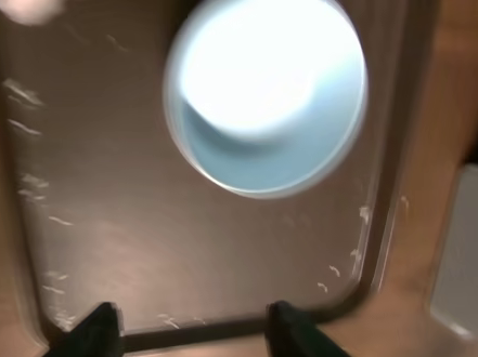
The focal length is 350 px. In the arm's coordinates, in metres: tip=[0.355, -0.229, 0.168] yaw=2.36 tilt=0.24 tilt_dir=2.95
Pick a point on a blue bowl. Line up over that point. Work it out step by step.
Blue bowl: pixel (266, 167)
Going straight down, the gripper lands at: (140, 168)
Gap right in the picture ~ 0.091 m
Gap up in the picture ~ 0.001 m
Picture right, in the arm's axes = (cos(yaw), sin(yaw)) = (cos(2.36), sin(2.36)) = (-0.710, 0.704)
Picture up, in the arm's axes = (-sin(yaw), cos(yaw)) = (-0.704, -0.710)
Move = gap right * picture right + gap up * picture up = 0.091 * (-0.710, 0.704) + 0.001 * (-0.704, -0.710) = (-0.065, 0.063) m
Goal = tip + move = (0.355, -0.229) + (-0.065, 0.063) = (0.290, -0.166) m
Length of the move = sqrt((-0.065)**2 + 0.063**2) = 0.091 m
Lined up already (within 0.02 m)? 0.091 >= 0.02, so no
